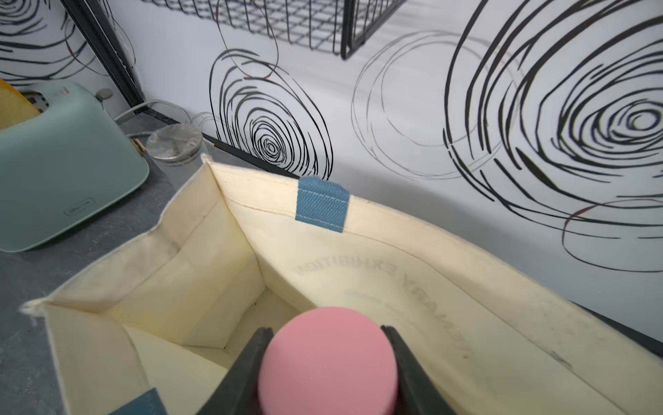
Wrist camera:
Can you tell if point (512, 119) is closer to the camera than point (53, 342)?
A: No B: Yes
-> A
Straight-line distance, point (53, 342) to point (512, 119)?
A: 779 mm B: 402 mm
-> B
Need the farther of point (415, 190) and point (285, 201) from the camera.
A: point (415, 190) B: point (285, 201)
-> A
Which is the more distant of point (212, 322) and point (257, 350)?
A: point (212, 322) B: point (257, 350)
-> A
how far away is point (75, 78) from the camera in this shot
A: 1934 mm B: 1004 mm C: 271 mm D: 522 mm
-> D
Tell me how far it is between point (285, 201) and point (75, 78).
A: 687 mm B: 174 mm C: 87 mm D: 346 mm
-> A
